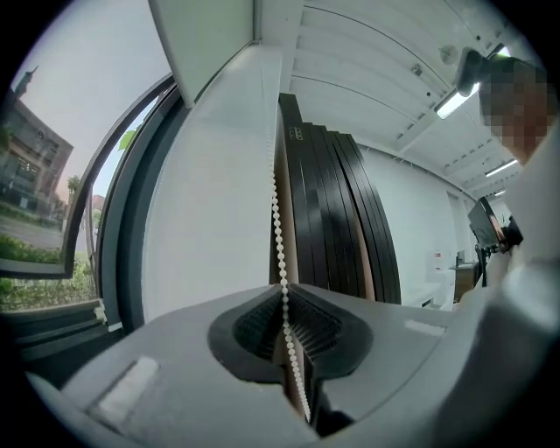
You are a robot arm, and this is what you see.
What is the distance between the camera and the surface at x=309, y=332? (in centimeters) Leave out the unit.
7.8

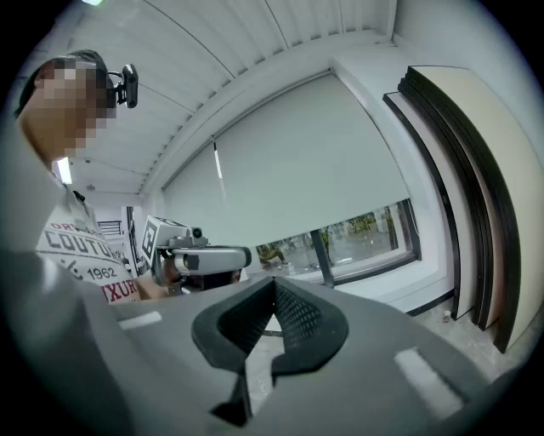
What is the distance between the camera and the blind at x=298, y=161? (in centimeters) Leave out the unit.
109.2

